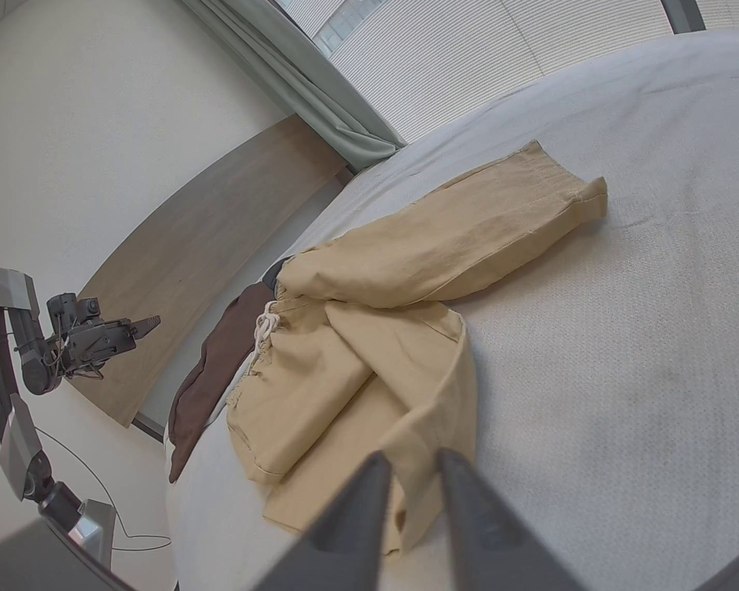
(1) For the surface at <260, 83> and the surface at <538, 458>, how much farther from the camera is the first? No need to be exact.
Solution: Looks like 42 inches.
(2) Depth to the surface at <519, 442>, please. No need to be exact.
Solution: Looks like 4 inches.
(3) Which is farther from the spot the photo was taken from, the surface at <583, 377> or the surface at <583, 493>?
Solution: Probably the surface at <583, 377>.
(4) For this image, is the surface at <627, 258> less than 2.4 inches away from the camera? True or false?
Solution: False
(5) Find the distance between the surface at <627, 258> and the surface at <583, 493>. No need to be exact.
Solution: roughly 5 inches
